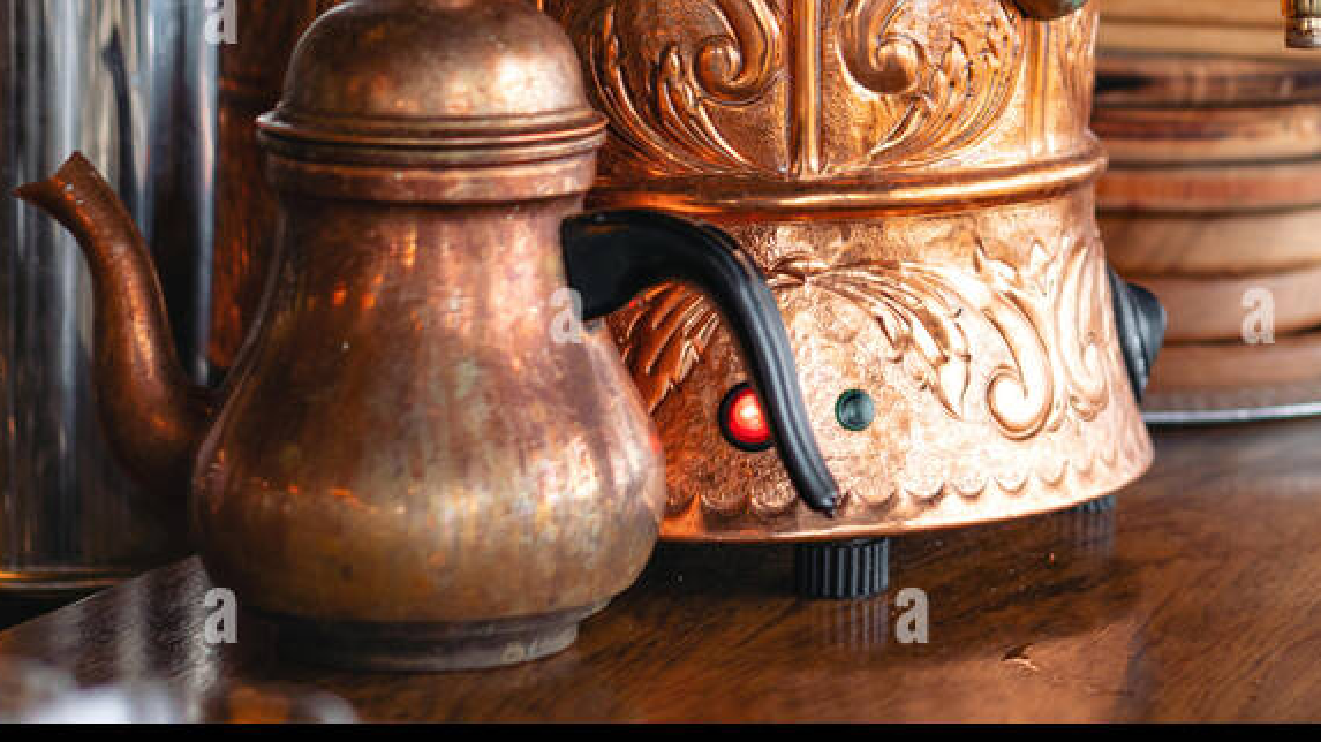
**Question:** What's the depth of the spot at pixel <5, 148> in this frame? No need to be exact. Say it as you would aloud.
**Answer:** One hundred fifty-four centimetres.

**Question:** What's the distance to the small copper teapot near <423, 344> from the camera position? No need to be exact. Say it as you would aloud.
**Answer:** One hundred thirty-seven centimetres.

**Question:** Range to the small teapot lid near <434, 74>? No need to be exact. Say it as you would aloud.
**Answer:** One hundred thirty-seven centimetres.

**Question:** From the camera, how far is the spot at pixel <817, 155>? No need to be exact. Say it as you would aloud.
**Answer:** One hundred forty-eight centimetres.

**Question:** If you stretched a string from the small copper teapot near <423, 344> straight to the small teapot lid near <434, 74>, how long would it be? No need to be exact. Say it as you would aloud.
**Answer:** Seven centimetres.

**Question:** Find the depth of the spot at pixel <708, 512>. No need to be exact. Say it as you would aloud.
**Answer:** One hundred forty-eight centimetres.

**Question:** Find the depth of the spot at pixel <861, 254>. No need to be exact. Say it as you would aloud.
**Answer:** One hundred forty-nine centimetres.

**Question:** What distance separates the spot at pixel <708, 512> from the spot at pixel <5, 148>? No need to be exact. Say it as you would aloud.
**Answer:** Twenty-five centimetres.

